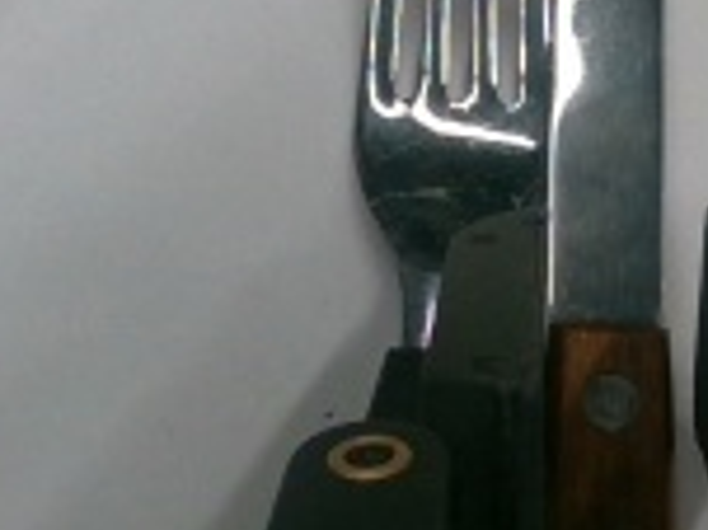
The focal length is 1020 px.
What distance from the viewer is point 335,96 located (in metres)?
0.130

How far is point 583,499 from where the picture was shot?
83 mm

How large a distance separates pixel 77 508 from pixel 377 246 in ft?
0.139

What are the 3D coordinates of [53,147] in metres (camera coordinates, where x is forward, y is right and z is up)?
(0.131, -0.036, 0.014)

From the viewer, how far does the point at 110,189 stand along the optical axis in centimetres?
12.8

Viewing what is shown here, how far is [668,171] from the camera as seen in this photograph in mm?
120

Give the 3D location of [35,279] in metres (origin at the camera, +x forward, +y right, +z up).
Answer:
(0.124, -0.036, -0.001)

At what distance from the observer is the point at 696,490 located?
0.301ft

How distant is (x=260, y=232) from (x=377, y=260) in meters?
0.014

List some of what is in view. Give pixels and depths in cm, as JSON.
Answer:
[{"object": "wooden-handled knife", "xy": [602, 110], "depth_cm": 10.0}]

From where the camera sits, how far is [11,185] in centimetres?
12.9

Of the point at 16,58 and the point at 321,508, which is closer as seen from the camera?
the point at 321,508

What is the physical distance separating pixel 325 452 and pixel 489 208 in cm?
4.4

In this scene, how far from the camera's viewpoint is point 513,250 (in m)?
0.090

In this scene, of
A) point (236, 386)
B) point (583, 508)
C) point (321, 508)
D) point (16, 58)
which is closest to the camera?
point (321, 508)

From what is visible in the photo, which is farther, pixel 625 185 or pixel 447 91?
pixel 447 91

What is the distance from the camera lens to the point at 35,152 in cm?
13.1
